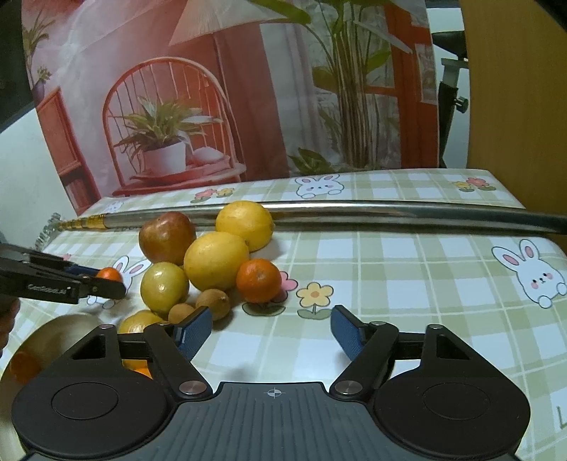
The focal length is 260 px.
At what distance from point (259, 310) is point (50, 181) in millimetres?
1392

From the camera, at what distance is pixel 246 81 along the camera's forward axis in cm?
52.1

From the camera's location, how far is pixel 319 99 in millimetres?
525

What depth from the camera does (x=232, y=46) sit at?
468mm

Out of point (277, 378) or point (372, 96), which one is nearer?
point (277, 378)

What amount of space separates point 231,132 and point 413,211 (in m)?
0.50

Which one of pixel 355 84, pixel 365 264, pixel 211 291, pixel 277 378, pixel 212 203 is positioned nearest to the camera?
pixel 277 378

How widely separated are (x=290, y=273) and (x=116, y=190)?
30.34 inches

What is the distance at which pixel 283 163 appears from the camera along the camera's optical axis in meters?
0.64

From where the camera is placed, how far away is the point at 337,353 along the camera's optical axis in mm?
173

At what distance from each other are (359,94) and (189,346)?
595 mm

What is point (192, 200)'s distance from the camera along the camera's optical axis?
1.459 feet

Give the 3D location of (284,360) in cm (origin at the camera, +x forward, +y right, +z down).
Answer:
(17.7, 0.9, 8.0)

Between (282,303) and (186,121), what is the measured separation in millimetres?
574

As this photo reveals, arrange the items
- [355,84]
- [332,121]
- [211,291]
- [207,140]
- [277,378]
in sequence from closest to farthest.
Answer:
[277,378]
[211,291]
[355,84]
[332,121]
[207,140]

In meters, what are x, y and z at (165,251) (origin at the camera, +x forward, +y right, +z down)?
(0.263, -0.112, 0.003)

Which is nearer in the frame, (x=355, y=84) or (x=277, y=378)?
(x=277, y=378)

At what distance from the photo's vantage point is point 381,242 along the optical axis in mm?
256

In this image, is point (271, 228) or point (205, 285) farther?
point (271, 228)

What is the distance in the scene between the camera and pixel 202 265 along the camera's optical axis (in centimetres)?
22.1

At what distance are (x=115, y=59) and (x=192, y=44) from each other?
0.785 ft

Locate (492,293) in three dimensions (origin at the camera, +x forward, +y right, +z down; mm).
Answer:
(169, 191, 39)

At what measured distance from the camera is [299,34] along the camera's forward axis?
435 millimetres
